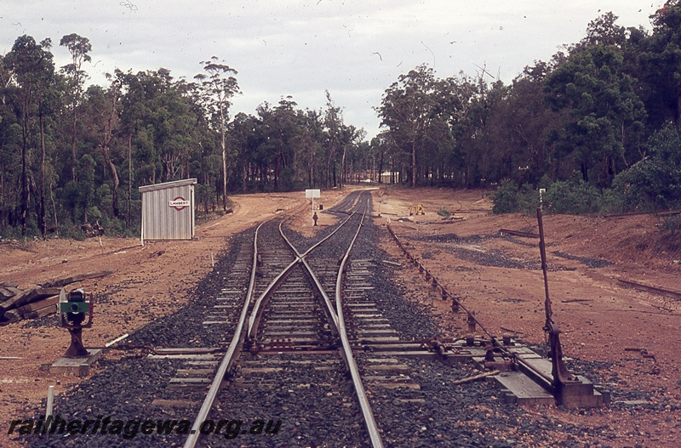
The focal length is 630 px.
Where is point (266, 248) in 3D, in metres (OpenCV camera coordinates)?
(-2.52, 0.84, 21.22)

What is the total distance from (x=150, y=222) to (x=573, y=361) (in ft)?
72.6

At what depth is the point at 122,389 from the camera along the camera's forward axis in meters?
6.47

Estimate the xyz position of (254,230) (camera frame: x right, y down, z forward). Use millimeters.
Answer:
(-4164, 331, 30500)

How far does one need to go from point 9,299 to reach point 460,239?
20.7 meters

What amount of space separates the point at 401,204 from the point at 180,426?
6034 centimetres

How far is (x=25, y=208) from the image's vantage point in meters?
36.3

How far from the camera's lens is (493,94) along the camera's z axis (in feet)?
249

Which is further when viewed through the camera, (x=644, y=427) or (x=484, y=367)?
(x=484, y=367)

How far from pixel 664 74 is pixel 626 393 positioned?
3296 centimetres

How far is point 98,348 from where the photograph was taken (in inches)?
310

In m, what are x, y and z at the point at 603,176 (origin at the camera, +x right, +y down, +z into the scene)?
(18.18, -3.30, 43.38)

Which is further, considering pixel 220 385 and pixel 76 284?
pixel 76 284

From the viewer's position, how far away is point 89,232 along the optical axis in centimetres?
3400

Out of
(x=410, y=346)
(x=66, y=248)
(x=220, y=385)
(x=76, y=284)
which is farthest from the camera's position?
(x=66, y=248)

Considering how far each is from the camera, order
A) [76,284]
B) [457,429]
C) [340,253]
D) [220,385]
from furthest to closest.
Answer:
[340,253] → [76,284] → [220,385] → [457,429]

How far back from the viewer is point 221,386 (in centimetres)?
638

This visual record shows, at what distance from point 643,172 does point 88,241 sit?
999 inches

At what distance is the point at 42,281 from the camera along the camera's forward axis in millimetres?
16734

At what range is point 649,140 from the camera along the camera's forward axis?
2734cm

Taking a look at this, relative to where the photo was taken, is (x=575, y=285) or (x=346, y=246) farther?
(x=346, y=246)

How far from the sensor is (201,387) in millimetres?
6438

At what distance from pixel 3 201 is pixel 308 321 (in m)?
40.5
